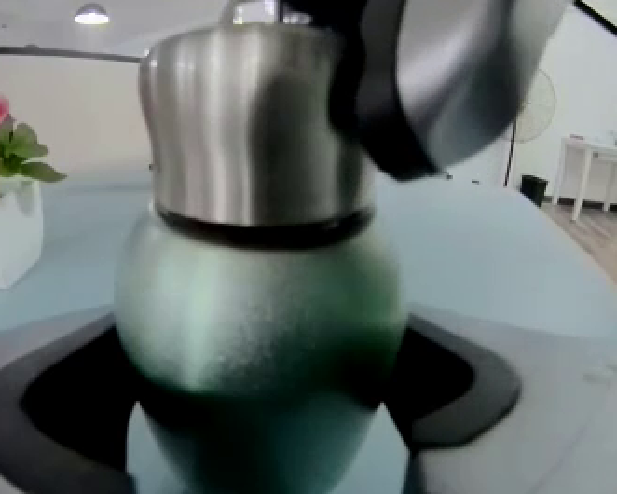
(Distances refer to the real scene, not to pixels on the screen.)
<question>How much is the distance from the spot at pixel (301, 289) to the spot at pixel (286, 179)? Round it.</question>
<answer>Estimated: 3 cm.</answer>
<question>Camera-to-spot at pixel (461, 329) range? Round it.</question>
<answer>Approximately 10 cm.</answer>
<question>Judge whether the spot at pixel (58, 252) lies more than 10 cm away from the camera. Reply YES or NO.</question>
<answer>YES</answer>
